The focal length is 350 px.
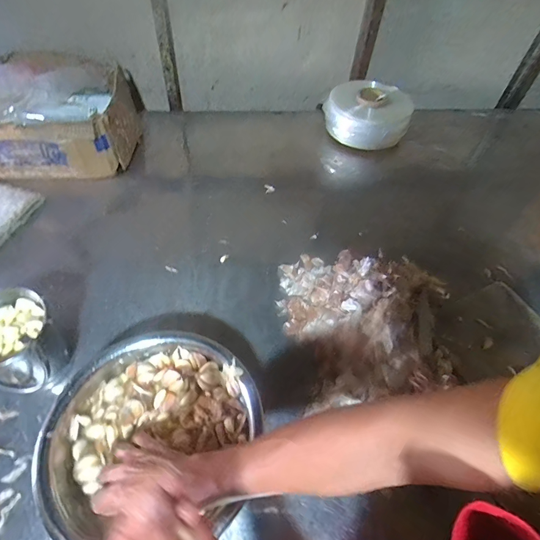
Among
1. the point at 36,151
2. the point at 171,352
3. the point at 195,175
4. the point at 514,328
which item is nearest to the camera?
the point at 171,352

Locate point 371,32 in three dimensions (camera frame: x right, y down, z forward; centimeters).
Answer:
(29.2, -68.6, 101.8)

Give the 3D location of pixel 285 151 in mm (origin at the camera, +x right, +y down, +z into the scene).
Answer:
(54, -412, 1220)

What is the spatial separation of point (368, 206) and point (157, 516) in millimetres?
1044

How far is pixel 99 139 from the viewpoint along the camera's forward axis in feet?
2.780

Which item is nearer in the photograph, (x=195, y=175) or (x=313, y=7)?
(x=313, y=7)

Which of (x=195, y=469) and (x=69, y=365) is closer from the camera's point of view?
(x=195, y=469)

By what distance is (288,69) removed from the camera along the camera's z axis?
1.238 metres

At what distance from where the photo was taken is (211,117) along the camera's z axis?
122.0 cm

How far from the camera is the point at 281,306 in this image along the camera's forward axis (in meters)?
0.722

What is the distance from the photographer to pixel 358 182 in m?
1.086

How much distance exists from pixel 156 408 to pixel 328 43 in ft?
3.670

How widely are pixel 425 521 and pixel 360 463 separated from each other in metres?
0.282

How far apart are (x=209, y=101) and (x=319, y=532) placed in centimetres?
118.9

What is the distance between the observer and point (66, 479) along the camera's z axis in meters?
0.472

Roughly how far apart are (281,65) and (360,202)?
0.570 m

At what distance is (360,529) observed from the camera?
51.2 cm

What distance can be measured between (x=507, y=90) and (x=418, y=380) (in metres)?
1.551

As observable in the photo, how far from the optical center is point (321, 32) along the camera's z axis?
1053 millimetres

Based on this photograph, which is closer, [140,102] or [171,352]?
[171,352]

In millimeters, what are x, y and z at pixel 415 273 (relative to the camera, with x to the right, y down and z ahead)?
(318, 9, 771)

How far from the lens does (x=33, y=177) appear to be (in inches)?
34.84

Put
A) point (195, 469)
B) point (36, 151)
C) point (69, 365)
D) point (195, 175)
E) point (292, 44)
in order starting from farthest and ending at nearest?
point (195, 175), point (292, 44), point (36, 151), point (69, 365), point (195, 469)
